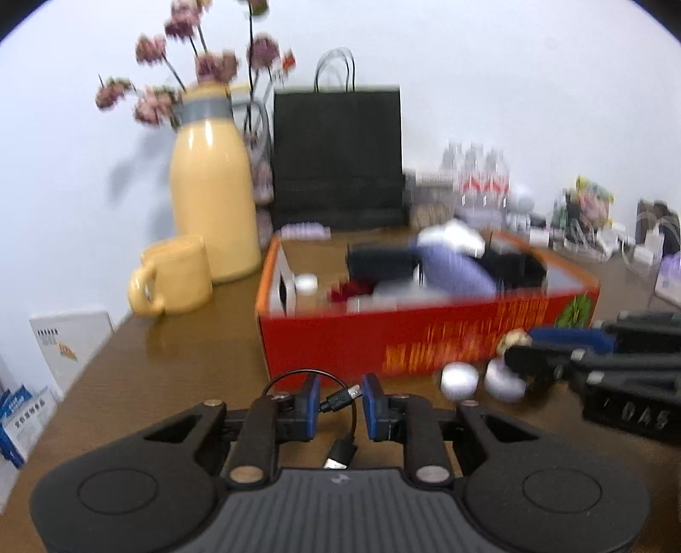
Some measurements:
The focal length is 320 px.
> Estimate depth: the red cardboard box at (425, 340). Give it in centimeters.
23.3
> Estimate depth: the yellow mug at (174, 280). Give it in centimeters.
36.5
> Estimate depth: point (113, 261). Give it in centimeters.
69.9
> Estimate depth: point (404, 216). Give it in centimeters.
64.7
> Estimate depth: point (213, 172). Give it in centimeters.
40.8
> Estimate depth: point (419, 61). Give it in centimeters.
57.6
